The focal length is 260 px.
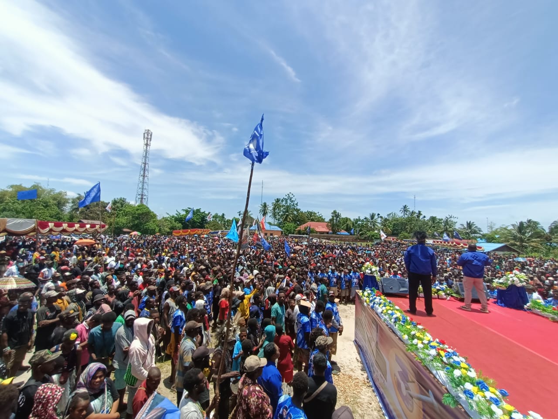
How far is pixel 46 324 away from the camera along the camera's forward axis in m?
4.38

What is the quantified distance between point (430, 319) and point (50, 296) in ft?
25.3

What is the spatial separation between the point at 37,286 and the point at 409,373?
1127cm

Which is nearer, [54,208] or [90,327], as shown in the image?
[90,327]

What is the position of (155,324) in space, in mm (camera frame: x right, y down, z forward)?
(-2479, 2312, 5238)

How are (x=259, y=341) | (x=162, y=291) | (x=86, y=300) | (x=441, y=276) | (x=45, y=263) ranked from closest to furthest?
1. (x=259, y=341)
2. (x=86, y=300)
3. (x=162, y=291)
4. (x=45, y=263)
5. (x=441, y=276)

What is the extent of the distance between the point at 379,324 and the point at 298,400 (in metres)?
3.39

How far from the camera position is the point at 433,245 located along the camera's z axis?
170ft

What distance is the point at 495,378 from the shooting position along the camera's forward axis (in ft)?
10.8

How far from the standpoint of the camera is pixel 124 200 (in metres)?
66.6

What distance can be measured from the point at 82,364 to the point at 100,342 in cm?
41

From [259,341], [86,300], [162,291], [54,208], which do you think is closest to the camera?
[259,341]

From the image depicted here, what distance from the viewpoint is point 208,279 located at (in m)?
9.19

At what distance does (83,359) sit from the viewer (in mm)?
4031

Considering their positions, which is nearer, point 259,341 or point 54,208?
point 259,341

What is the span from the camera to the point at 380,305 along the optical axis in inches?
236

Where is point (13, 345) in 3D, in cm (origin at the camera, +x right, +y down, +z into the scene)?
(-462, 235, 452)

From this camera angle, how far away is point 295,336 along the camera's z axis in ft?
20.6

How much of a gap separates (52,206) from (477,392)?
58959 millimetres

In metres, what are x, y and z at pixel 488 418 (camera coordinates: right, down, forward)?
(1.80, 1.80, 2.24)

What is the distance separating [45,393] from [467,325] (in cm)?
660

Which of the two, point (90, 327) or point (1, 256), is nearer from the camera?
point (90, 327)

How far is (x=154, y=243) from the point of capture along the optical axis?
25703 millimetres
